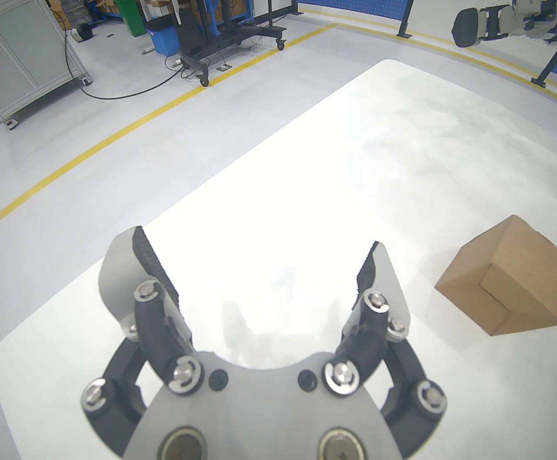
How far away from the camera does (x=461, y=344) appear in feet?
0.699

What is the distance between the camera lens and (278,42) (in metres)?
2.021

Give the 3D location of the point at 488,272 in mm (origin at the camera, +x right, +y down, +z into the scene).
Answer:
(211, 37, 184)

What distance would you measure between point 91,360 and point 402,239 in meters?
0.405

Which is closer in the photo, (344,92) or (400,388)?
(400,388)

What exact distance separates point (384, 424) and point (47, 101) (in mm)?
3346

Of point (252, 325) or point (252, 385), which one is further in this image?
point (252, 325)

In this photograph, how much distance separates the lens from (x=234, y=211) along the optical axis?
0.308 metres

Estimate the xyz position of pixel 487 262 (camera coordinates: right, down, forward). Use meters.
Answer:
(0.207, 0.027, 0.181)

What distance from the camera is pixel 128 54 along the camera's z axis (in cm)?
241.7

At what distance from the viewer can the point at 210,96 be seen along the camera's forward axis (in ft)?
5.549

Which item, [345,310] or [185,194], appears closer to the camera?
[345,310]

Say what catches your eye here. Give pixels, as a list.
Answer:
- flap overlap (499, 286)

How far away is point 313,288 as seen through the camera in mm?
249

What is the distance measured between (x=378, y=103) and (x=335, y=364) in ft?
1.778

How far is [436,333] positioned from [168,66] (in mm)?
2878

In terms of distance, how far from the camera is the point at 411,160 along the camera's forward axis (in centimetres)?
35.1

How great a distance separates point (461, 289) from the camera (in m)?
0.217
